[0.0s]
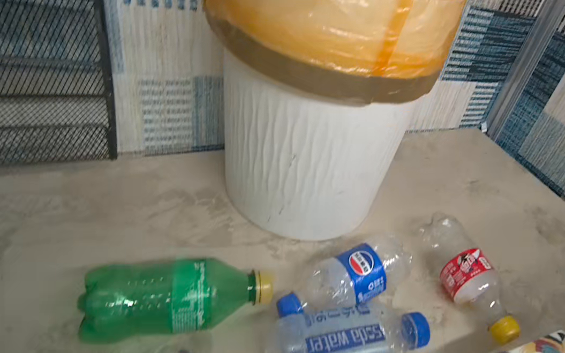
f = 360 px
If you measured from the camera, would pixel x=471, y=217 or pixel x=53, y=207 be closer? pixel x=53, y=207
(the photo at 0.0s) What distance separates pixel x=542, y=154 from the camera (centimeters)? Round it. 72
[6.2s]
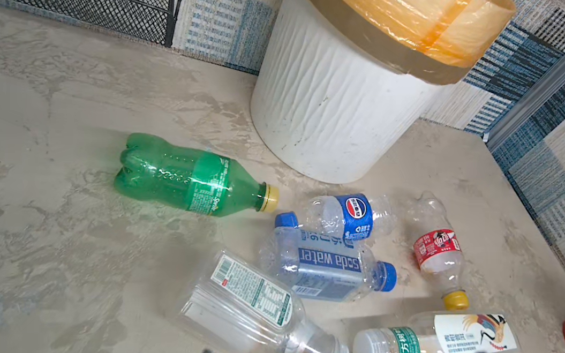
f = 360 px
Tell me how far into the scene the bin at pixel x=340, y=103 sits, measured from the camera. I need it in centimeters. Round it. 42
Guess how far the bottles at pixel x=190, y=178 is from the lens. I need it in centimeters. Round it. 38
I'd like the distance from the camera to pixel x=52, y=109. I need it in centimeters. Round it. 43
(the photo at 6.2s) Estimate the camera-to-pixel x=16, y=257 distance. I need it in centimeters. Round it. 34
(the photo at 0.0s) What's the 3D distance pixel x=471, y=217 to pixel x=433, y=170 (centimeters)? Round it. 12
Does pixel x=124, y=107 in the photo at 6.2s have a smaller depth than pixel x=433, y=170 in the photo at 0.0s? Yes
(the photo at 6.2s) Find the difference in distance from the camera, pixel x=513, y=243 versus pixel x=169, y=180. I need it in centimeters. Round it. 25
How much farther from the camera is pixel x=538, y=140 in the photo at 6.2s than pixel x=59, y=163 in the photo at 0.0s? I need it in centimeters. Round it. 24
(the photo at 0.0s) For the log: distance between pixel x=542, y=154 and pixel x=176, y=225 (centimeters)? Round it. 75
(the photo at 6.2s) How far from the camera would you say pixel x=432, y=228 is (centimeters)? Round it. 49
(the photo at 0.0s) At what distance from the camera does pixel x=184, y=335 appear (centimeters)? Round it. 37
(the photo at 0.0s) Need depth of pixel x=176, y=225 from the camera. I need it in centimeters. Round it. 47
